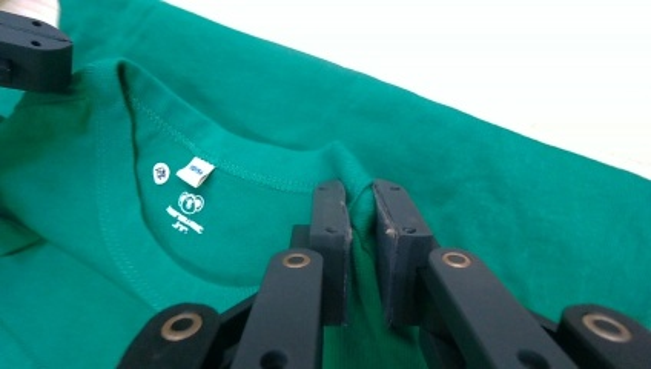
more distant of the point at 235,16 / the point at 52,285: point at 235,16
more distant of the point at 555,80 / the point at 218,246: point at 555,80
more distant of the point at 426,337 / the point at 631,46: point at 631,46
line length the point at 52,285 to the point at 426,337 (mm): 151
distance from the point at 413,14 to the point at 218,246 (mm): 176
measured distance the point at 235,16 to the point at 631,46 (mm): 229
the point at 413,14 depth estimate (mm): 203
